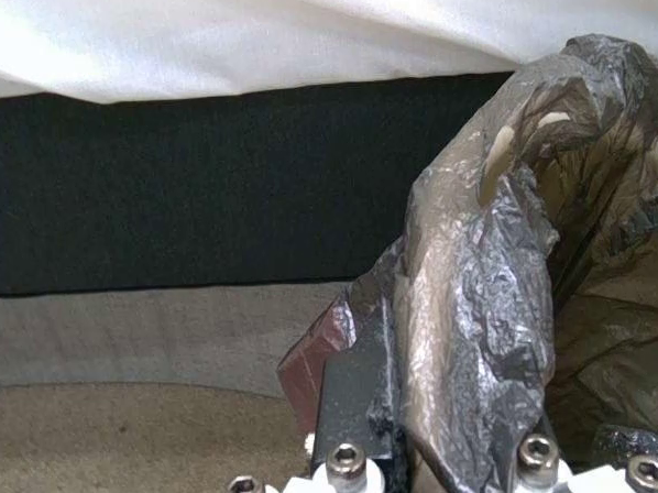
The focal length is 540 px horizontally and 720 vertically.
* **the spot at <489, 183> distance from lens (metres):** 0.134
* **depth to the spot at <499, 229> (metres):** 0.127
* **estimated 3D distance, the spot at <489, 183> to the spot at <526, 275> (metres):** 0.023
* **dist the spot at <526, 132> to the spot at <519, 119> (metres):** 0.003
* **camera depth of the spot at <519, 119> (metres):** 0.143
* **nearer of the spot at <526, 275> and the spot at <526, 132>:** spot at <526, 275>
